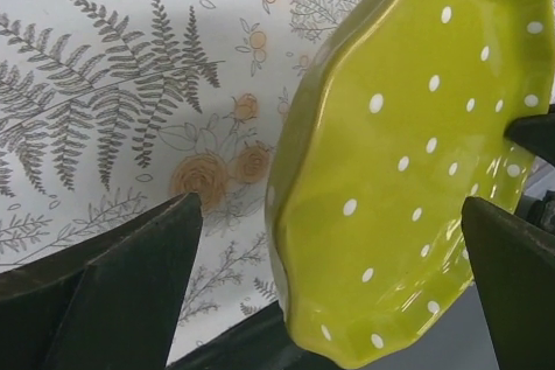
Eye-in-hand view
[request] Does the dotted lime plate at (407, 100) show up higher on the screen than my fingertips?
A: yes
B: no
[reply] A
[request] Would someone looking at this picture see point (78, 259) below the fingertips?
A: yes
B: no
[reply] A
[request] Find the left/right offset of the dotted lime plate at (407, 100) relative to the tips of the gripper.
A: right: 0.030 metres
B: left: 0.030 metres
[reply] A
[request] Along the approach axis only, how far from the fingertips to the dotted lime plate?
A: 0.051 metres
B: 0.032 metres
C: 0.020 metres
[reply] A
